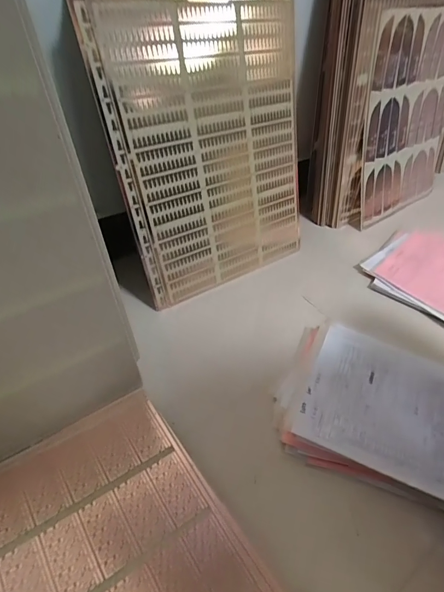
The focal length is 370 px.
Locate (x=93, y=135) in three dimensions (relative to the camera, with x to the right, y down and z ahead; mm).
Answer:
(-192, -239, 610)

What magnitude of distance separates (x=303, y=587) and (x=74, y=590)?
249 millimetres

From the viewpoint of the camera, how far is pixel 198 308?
69.7 centimetres

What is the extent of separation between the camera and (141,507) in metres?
0.432

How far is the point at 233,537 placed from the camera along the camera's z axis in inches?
15.95

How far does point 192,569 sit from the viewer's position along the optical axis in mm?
382

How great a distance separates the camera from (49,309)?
0.431 m

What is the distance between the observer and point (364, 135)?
83.6 centimetres

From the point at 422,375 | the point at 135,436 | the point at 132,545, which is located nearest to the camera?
the point at 132,545

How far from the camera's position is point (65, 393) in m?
0.490

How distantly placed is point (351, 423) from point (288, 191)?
0.479 meters

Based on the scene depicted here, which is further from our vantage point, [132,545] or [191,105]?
[191,105]

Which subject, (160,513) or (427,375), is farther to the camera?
(427,375)

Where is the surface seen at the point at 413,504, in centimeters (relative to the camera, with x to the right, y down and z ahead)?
(26.2, 28.6, 45.7)

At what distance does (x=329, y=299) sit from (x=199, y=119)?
1.292ft

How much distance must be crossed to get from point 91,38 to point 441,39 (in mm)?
831

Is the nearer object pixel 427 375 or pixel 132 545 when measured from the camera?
pixel 132 545

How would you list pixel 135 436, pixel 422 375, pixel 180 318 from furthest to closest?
1. pixel 180 318
2. pixel 422 375
3. pixel 135 436

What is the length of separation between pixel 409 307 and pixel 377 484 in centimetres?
38.8

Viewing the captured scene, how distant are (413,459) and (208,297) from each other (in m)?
0.436

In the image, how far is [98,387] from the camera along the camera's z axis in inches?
20.36

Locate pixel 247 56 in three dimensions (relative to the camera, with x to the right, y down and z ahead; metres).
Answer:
(0.044, -0.368, 0.617)

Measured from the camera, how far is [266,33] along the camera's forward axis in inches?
23.99
